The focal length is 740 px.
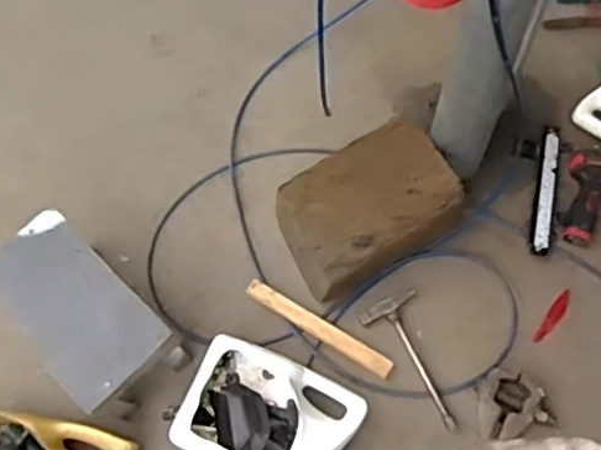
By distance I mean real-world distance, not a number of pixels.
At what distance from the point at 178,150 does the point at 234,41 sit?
10.70 inches

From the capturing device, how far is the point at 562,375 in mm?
1362

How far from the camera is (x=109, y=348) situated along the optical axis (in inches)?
47.42

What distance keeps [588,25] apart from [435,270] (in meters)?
0.697

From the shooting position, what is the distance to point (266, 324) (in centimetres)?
145.4

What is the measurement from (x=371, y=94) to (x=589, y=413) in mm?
757

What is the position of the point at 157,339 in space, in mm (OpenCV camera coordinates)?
(-227, 182, 1181)

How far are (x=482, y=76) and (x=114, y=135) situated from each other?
0.807 metres

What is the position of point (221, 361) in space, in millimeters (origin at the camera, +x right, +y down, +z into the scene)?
(-148, 258, 1397)

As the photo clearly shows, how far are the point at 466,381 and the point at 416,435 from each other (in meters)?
0.137

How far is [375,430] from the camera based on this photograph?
1338 millimetres

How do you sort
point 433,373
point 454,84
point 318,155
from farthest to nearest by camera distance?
point 318,155, point 433,373, point 454,84

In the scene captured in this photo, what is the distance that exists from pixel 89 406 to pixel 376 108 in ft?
2.715

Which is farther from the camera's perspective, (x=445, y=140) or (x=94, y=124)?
(x=94, y=124)

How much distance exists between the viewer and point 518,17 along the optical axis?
102.3cm

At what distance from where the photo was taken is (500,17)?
1.015 metres

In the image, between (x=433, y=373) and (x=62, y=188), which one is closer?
(x=433, y=373)

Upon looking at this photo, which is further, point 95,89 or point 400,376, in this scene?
point 95,89

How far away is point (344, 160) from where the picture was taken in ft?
4.476

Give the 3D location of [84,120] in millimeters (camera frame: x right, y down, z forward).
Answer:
(-464, -225, 1597)

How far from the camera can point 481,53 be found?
45.17 inches

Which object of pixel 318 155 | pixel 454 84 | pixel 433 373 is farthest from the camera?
pixel 318 155

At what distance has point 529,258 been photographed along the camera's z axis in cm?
143.3
